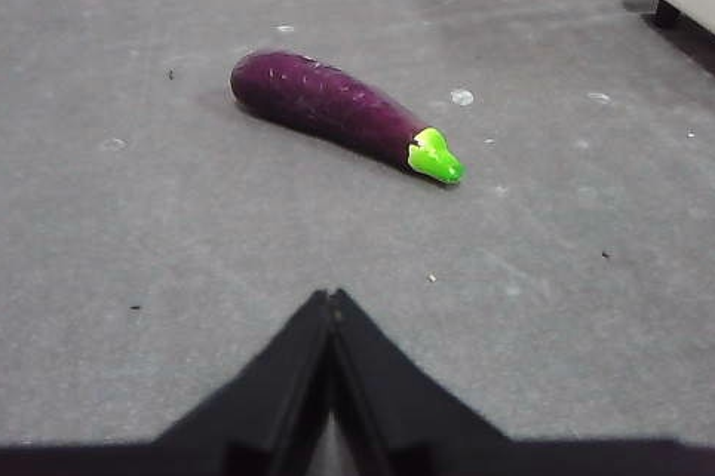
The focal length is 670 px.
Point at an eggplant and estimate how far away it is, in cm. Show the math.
Pixel: (340, 108)
Edge pixels: (339, 144), (362, 82)
Size in pixels = √((362 - 339)² + (144 - 82)²) = 66 px
Physical size ≈ 3.9 cm
Distance from the camera = focal length × physical size / size in pixels = 670 × 3.9 / 66 = 39.6 cm
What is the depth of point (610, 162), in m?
0.38
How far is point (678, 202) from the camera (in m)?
0.35
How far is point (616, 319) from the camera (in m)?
0.28
